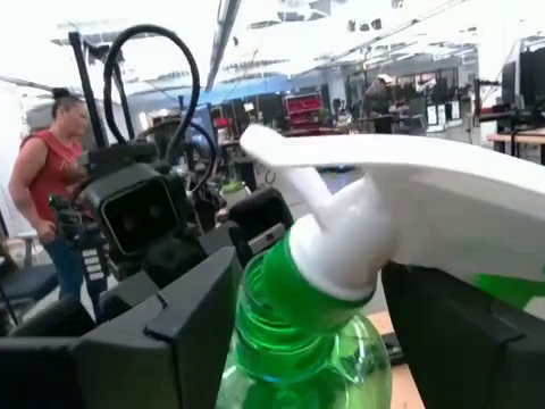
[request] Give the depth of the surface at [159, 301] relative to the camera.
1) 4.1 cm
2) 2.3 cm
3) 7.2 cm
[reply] 3
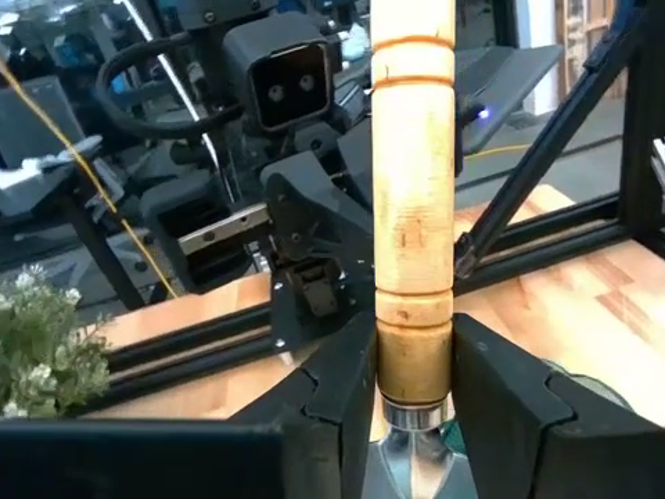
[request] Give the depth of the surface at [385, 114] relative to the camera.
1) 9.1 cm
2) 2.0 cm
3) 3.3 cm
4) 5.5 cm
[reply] 1
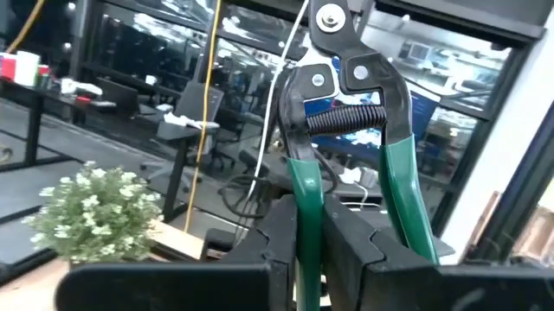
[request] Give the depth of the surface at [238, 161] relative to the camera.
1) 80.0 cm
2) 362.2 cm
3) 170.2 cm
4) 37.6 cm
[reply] 2
